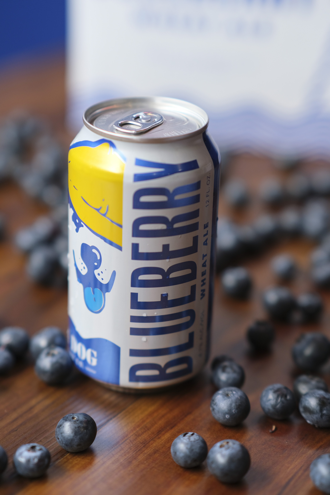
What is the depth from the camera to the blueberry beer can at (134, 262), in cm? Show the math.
Edges: (143, 96), (143, 390)
Physical size parallel to the image plane ≈ 13.2 cm
Apparent size = 390 − 96 = 294 px
Focal length ≈ 1150 px
Depth = focal length × physical size ÷ apparent size = 1150 × 13.2 ÷ 294 = 51.6 cm
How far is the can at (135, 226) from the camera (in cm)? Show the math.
Edges: (139, 96), (139, 391)
Physical size parallel to the image plane ≈ 13.2 cm
Apparent size = 391 − 96 = 295 px
Depth = focal length × physical size ÷ apparent size = 1150 × 13.2 ÷ 295 = 51.5 cm
